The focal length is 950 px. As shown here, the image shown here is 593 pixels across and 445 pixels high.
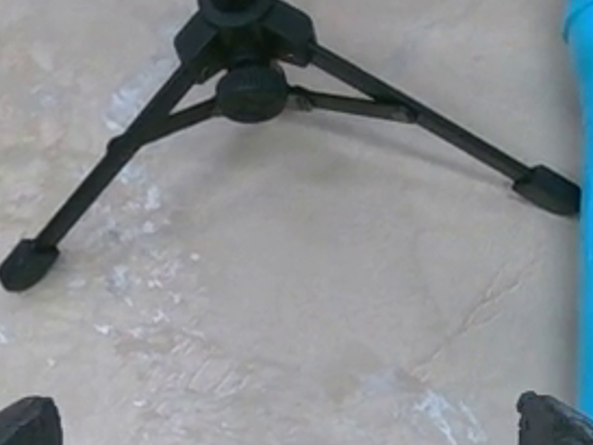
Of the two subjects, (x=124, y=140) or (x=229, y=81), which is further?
(x=124, y=140)

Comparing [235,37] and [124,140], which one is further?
[124,140]

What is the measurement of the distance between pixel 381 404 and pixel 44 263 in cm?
12.7

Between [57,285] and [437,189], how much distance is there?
0.457ft

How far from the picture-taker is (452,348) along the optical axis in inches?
12.27

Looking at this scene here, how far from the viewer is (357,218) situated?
1.091 feet

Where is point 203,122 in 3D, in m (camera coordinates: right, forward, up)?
(-0.035, 0.354, 0.036)

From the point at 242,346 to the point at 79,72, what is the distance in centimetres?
12.7

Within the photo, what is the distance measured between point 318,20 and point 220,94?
0.289 feet

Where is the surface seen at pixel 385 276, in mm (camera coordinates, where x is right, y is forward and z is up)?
(30, 323, -19)

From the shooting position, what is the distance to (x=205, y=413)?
12.37 inches

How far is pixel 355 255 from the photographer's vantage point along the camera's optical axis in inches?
12.90

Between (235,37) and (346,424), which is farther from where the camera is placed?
(346,424)

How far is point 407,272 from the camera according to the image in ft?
1.060

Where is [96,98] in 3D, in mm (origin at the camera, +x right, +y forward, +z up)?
(-76, 362, 46)

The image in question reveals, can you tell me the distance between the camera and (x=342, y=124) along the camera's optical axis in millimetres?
345

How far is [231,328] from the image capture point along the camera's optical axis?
0.324 metres

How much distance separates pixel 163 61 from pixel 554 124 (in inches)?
5.76

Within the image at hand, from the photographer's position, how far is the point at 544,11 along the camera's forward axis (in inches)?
13.84

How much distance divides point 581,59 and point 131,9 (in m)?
0.171

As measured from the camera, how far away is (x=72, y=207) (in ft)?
1.050
